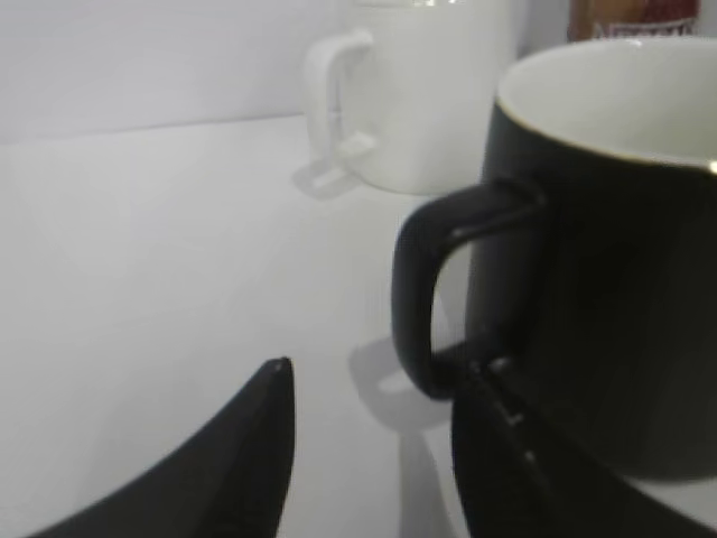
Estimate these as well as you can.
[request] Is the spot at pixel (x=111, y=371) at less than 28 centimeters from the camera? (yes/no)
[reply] yes
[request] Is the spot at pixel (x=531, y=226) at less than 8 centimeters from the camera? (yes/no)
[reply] no
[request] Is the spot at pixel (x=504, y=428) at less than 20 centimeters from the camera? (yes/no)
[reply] yes
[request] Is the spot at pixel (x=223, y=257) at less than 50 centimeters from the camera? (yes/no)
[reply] yes
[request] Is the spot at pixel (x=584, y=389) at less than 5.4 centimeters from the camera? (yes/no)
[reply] no
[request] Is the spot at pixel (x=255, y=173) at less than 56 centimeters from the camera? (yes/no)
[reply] yes
